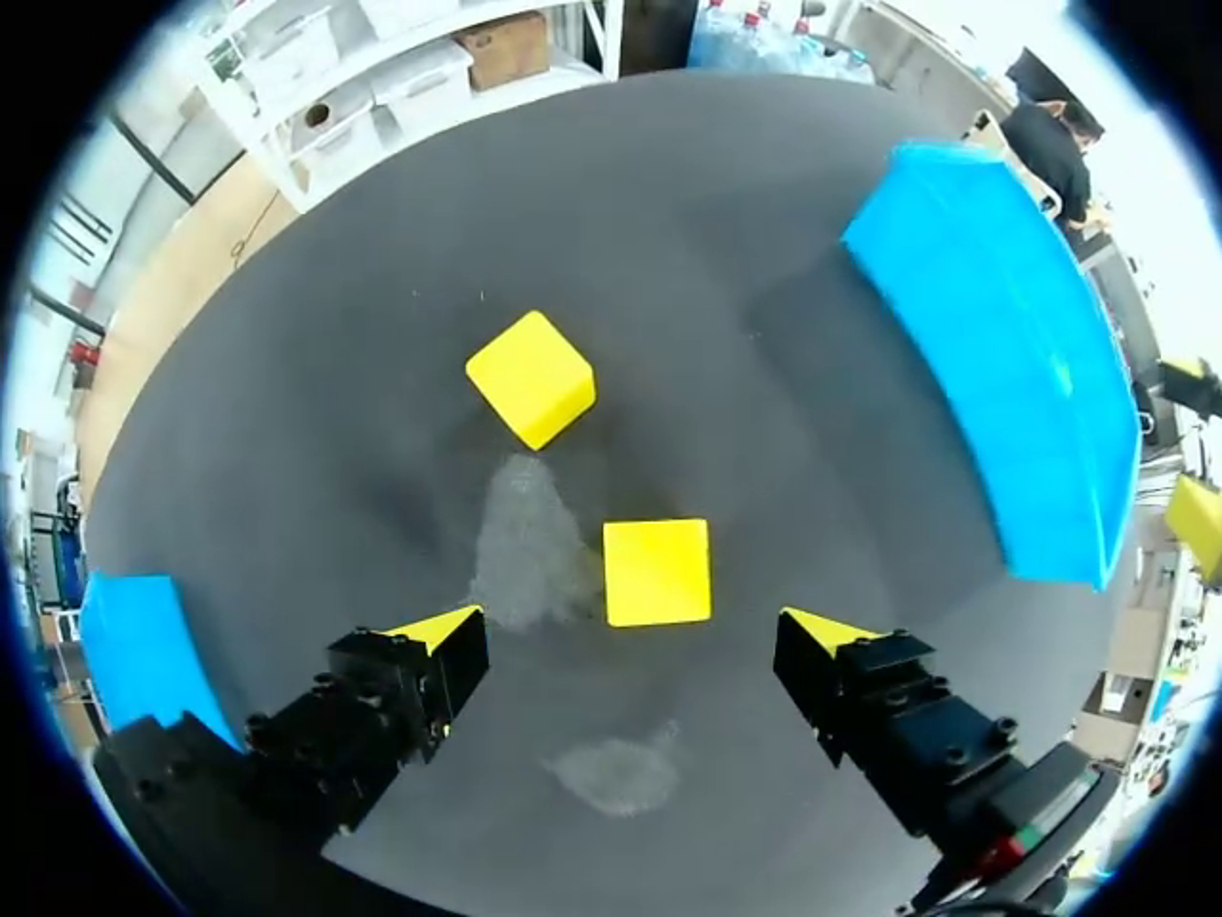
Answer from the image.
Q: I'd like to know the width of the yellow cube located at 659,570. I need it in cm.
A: 3.1 cm
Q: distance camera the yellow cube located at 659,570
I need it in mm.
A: 113 mm
